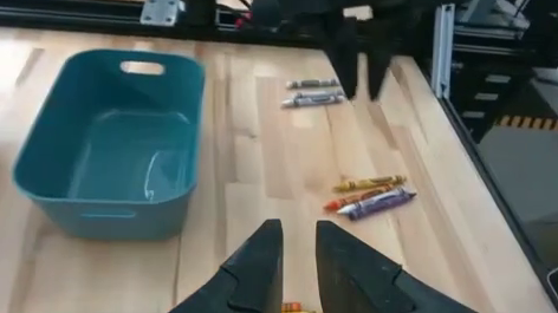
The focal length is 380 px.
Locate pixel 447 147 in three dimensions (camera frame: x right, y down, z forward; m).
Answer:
(0.224, -0.012, 0.518)

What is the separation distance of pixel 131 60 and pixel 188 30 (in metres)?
0.18

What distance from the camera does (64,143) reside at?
0.37 metres

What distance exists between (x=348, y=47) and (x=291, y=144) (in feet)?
0.54

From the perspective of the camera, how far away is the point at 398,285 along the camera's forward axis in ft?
0.22

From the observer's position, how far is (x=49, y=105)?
1.139ft

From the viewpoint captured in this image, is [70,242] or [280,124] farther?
[280,124]

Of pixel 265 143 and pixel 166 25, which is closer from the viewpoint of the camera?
pixel 265 143

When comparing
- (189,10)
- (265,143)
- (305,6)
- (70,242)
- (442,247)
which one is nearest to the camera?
(305,6)

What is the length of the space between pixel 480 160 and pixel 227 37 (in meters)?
0.41

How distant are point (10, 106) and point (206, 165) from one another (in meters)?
0.25

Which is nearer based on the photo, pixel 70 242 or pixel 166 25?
pixel 70 242

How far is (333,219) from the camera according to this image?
40.6 cm

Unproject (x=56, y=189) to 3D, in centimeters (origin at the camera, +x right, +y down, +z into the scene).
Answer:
(-20.8, 3.1, 34.8)

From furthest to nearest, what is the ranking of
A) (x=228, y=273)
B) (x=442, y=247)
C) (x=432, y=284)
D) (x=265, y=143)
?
1. (x=265, y=143)
2. (x=442, y=247)
3. (x=432, y=284)
4. (x=228, y=273)

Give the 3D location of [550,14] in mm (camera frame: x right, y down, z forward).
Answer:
(455, -238, 662)

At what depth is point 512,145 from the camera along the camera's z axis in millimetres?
1951

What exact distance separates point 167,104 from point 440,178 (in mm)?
344

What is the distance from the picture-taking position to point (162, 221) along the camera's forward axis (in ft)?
1.05

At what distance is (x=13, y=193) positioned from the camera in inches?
14.38

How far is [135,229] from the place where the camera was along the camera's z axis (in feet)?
1.07

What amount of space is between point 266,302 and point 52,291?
323 millimetres

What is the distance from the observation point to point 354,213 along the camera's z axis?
1.339 ft
